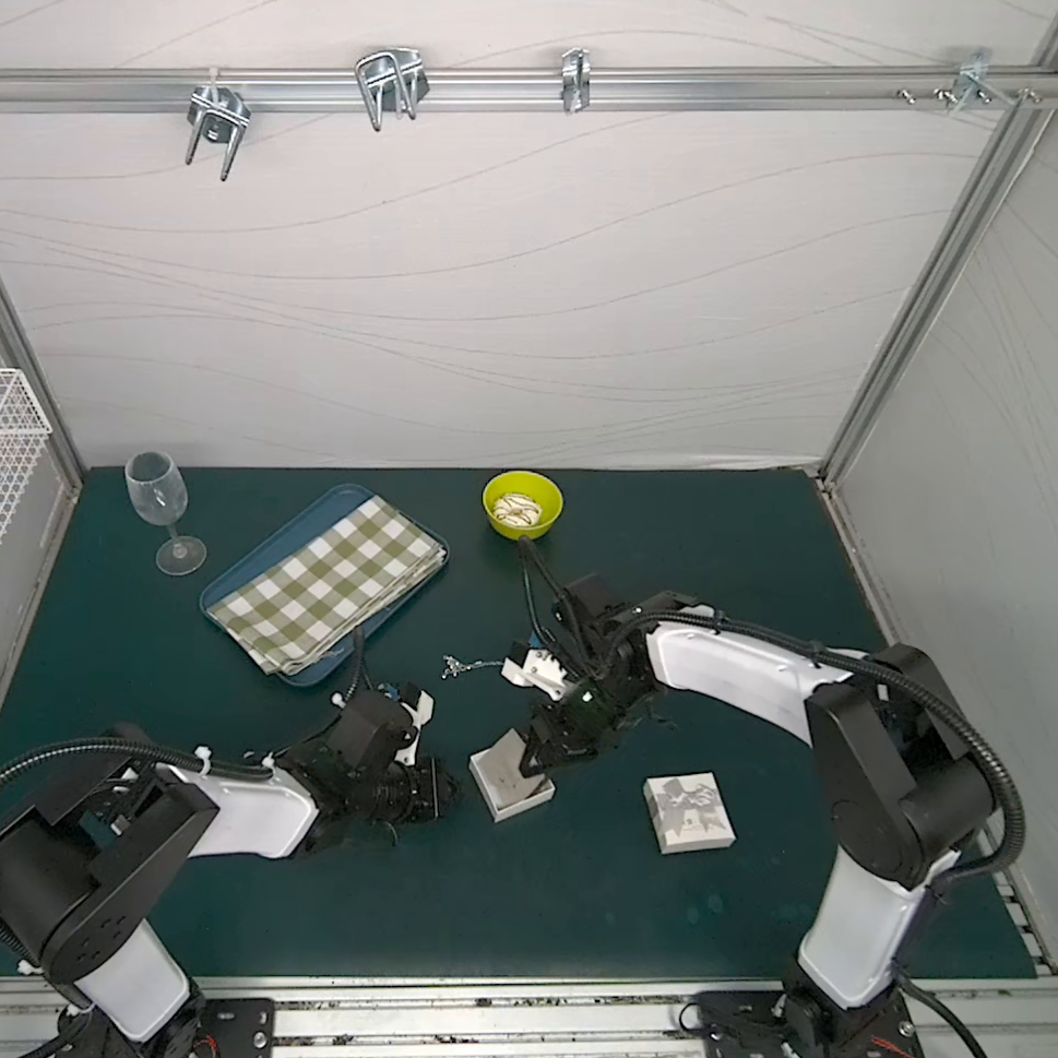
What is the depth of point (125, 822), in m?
0.52
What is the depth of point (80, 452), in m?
1.23
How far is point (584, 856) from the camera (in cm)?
86.7
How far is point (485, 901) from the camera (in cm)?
85.3
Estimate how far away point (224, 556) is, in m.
1.13
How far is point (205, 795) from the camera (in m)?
0.50
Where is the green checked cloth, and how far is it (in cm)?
(310, 603), 107.7 cm
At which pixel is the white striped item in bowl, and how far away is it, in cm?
(516, 509), 115.3 cm
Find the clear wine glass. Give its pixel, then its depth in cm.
(155, 486), 99.7 cm
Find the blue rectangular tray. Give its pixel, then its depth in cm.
(286, 545), 114.1 cm
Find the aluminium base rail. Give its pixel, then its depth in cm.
(343, 1043), 76.4 cm
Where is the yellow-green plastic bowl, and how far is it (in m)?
(546, 492), 1.165 m
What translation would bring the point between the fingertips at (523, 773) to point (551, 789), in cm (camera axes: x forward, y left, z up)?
0.5, -3.2, -2.0
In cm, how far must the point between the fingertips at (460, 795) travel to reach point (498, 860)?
8.0
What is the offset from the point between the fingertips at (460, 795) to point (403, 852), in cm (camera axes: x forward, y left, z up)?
-3.6, 6.3, -5.0
